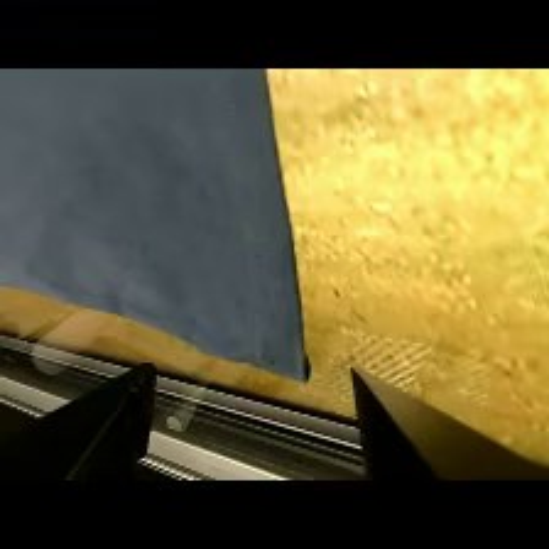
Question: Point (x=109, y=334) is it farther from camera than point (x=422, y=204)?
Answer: Yes.

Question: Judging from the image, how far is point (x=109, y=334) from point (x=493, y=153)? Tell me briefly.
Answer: About 9.4 inches apart.

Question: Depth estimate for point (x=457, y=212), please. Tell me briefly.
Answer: Close to 6.4 inches.

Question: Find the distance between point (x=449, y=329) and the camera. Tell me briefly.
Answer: Depth: 7.4 inches.

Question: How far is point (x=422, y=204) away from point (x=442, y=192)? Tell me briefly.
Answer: I'd say 0.3 inches.

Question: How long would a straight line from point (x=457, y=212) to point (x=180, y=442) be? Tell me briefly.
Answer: Around 9.0 inches, point to point.

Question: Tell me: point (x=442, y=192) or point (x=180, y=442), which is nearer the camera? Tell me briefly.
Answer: That would be point (x=442, y=192).

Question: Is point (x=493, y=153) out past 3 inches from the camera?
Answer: Yes.

